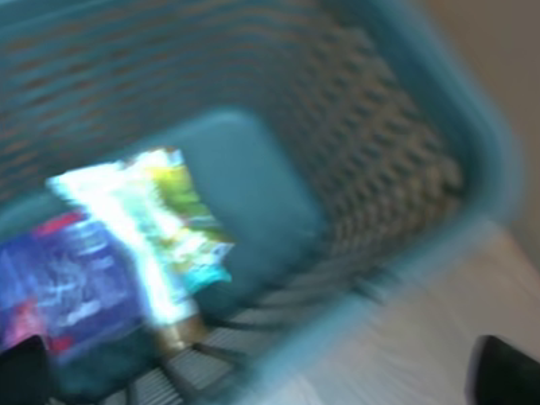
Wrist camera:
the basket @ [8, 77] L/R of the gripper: Left.
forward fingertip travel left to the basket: 25.3 cm.
